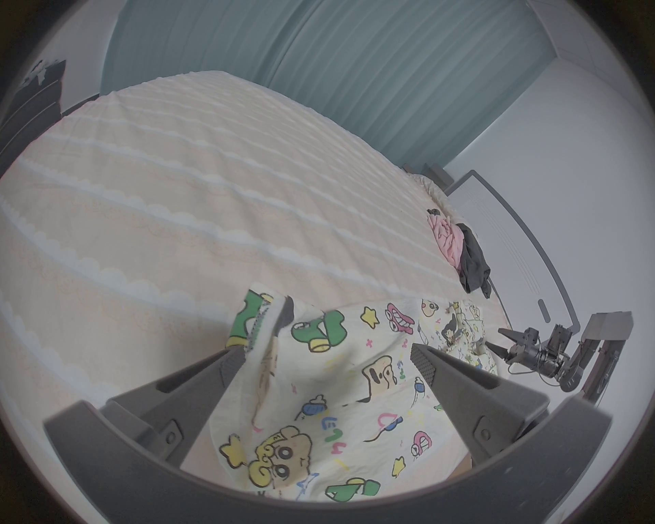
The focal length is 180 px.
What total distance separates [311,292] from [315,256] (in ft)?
0.158

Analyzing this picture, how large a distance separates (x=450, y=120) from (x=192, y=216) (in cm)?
193.8

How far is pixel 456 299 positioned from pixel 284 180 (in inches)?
19.52

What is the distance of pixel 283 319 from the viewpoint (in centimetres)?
11.9

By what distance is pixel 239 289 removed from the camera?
13.8cm

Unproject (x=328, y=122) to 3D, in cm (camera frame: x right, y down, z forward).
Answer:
(0.7, -71.8, 76.6)

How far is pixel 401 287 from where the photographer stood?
11.01 inches

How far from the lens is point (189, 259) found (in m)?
0.125

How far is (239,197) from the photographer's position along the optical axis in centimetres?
19.3

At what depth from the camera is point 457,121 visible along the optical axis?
1.080 m

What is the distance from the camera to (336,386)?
12.0 cm

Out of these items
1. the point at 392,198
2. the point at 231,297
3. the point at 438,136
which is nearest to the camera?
the point at 231,297

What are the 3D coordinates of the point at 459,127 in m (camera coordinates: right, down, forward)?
(1.214, -1.234, 1.131)

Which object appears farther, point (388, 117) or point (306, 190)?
point (388, 117)

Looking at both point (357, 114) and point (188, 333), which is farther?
point (357, 114)

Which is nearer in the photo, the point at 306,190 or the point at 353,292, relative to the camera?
the point at 353,292

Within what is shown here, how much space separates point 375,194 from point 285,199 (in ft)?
1.030

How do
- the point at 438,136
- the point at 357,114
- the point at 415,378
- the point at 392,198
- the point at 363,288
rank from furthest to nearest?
1. the point at 438,136
2. the point at 357,114
3. the point at 392,198
4. the point at 363,288
5. the point at 415,378

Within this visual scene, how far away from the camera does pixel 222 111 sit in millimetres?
295

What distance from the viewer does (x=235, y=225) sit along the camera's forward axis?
0.556 feet

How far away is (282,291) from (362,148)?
89.7 centimetres

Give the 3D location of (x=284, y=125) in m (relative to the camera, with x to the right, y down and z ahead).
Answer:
(-0.121, -0.391, 0.421)

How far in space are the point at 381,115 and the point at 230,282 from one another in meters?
1.556
